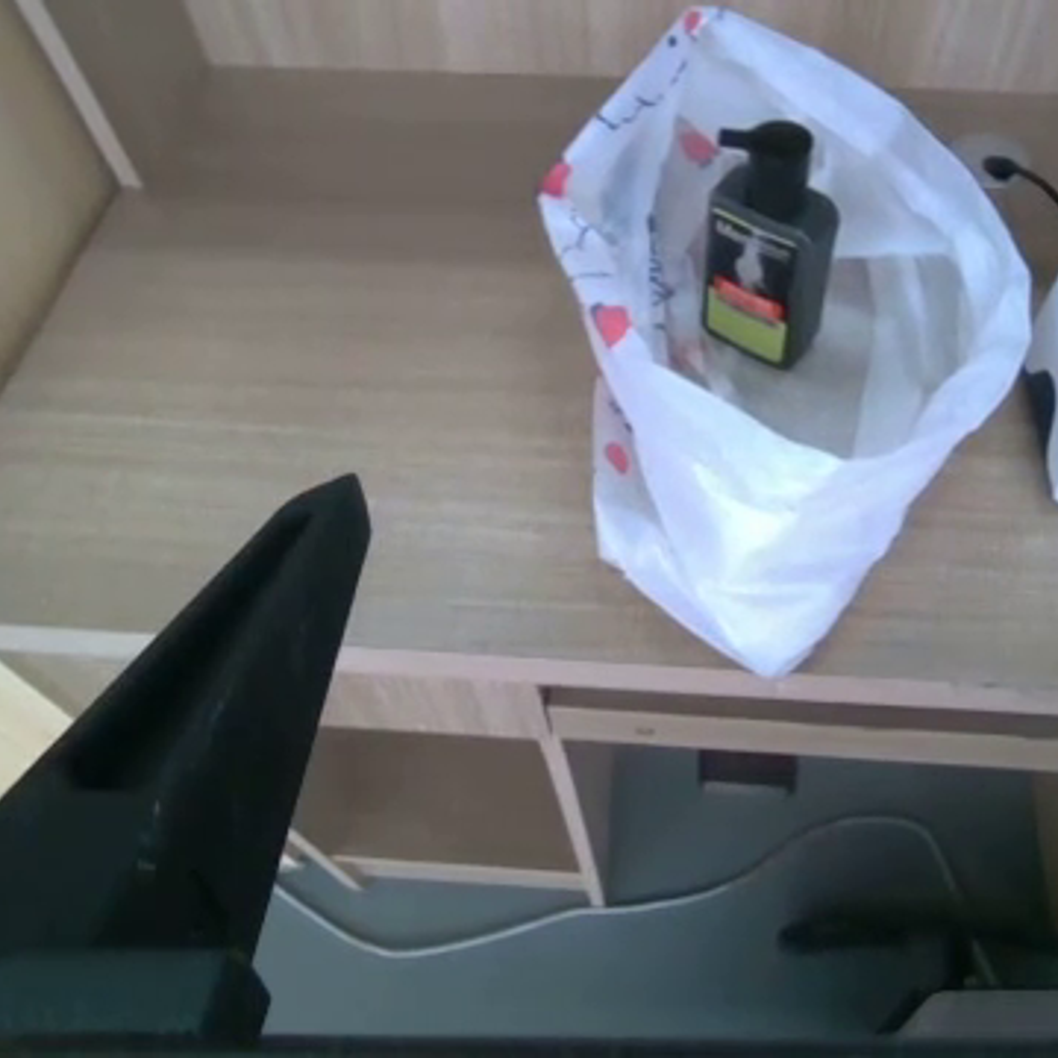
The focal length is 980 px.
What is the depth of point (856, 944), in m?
1.047
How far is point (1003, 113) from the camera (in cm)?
68.5
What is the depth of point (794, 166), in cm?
45.8
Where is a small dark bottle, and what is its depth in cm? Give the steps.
Pixel: (771, 216)
Endpoints: (710, 236), (830, 249)
Size in the image = √((830 - 710)² + (249 - 236)²) = 121 px
Real size ≈ 6.2 cm
Distance = focal length · real size / size in the image = 980 · 6.2 / 121 = 50.2 cm
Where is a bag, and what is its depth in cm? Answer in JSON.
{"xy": [762, 465], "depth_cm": 37.5}
